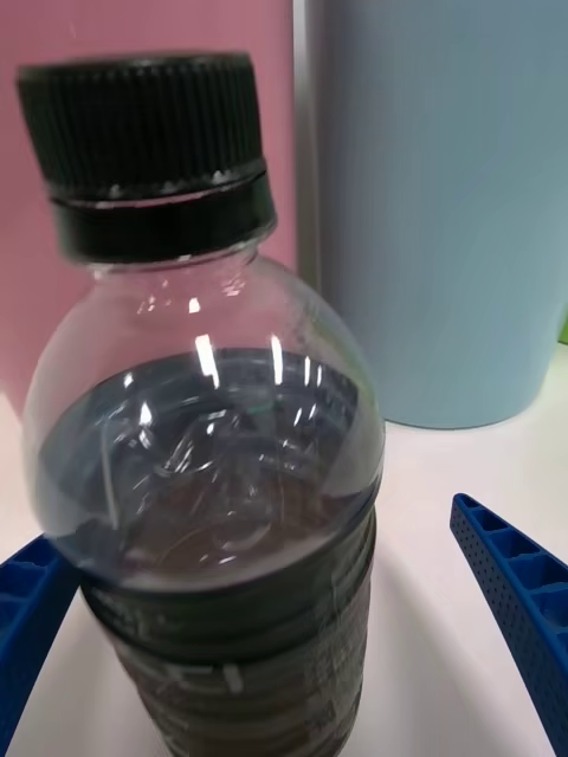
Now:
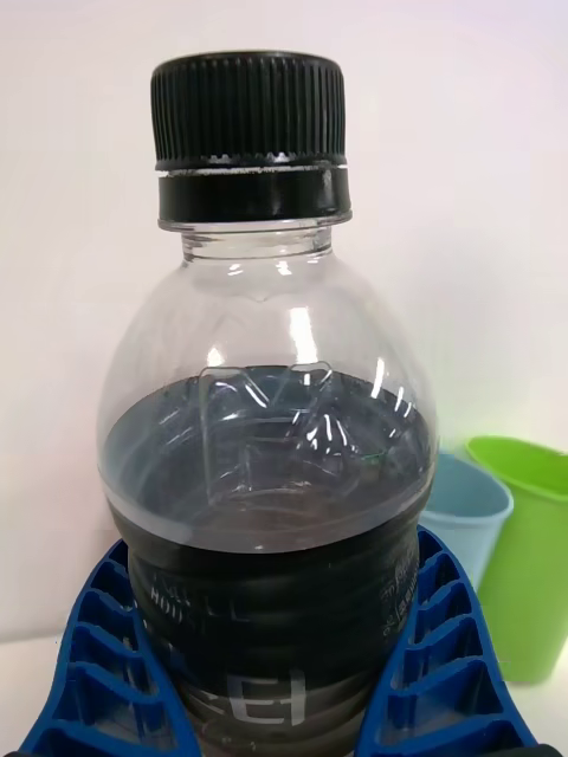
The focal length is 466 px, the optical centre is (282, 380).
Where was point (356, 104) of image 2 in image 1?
out of view
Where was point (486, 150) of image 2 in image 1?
out of view
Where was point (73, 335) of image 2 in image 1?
out of view
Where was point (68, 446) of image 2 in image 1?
out of view
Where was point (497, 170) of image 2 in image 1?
out of view
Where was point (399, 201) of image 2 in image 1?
out of view
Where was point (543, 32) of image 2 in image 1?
out of view
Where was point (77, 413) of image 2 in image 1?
out of view
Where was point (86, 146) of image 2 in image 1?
out of view
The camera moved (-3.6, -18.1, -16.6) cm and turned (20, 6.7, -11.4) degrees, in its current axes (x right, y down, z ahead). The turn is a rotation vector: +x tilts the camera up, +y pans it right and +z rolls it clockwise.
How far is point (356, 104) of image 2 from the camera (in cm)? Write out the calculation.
Match in image 1: out of view, so can't triangulate
Depth by eye ~ 39.0 cm
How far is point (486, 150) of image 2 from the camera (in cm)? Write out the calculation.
Match in image 1: out of view, so can't triangulate
Depth by eye ~ 44.4 cm
